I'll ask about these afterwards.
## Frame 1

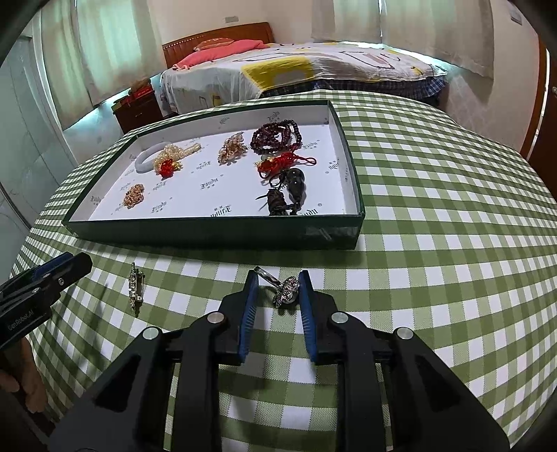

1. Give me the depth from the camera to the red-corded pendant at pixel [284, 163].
8 inches from the camera.
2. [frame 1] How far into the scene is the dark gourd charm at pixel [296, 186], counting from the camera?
Roughly 7 inches.
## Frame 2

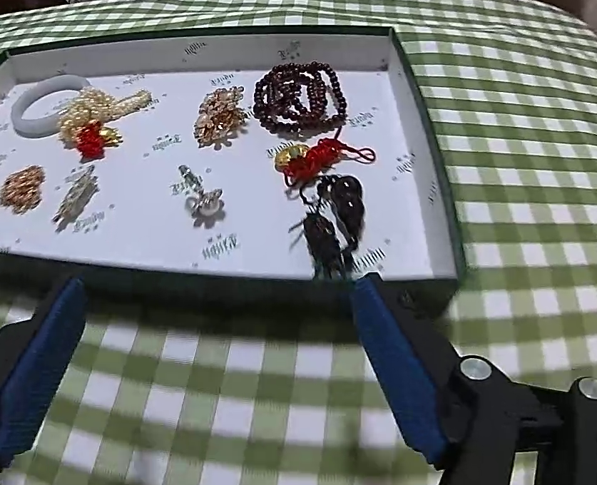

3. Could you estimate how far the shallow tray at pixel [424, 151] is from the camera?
Estimated at 9 inches.
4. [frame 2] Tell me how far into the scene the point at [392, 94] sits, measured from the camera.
It's 12 inches away.
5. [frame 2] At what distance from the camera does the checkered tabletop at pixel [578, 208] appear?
The depth is 9 inches.
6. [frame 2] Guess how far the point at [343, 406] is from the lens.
The point at [343, 406] sits about 7 inches away.
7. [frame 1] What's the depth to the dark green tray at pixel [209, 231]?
Maybe 5 inches.
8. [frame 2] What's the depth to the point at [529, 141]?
Roughly 11 inches.
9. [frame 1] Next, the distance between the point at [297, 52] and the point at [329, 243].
Somewhere around 37 inches.
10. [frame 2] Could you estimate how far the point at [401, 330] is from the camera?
It's 4 inches away.
